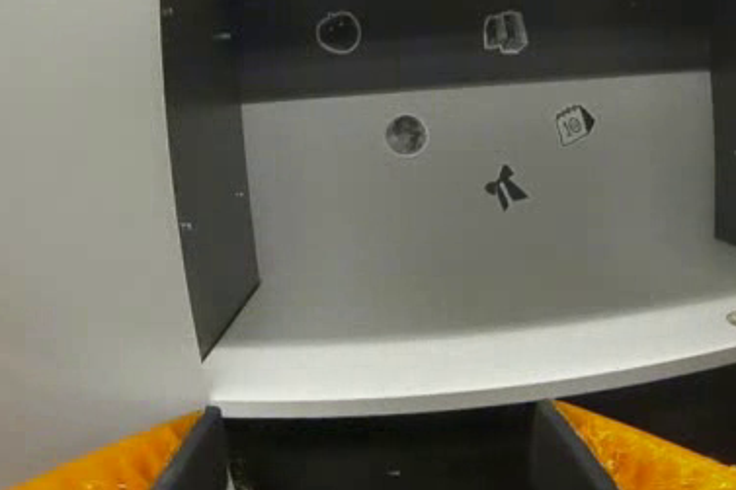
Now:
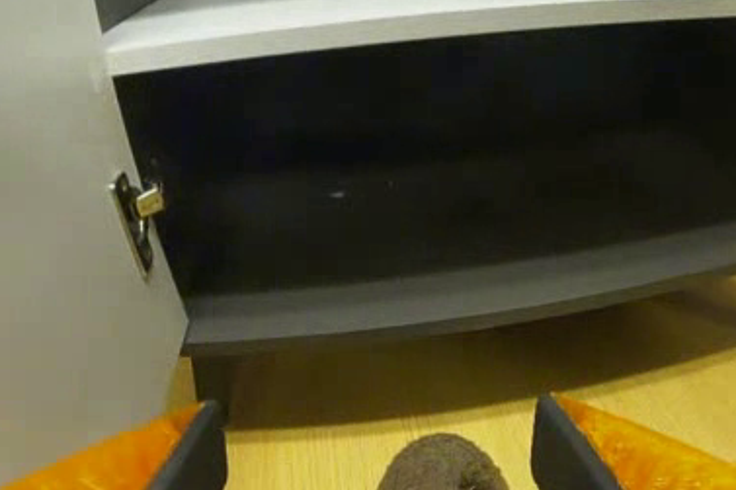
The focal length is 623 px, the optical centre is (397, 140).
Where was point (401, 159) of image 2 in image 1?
[456, 445]
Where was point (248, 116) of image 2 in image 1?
hidden
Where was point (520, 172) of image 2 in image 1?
hidden
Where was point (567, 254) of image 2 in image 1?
out of view
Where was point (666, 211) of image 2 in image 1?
out of view
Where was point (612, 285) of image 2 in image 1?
out of view
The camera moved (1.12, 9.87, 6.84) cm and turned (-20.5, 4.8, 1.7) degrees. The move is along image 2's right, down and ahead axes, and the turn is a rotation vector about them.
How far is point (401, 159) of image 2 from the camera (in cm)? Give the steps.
In image 1: (456, 445)
Lens distortion: too large to triangulate
Depth by eye ≈ 50.9 cm
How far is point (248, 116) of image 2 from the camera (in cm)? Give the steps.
In image 1: hidden, so can't triangulate
Depth by eye ≈ 52.7 cm
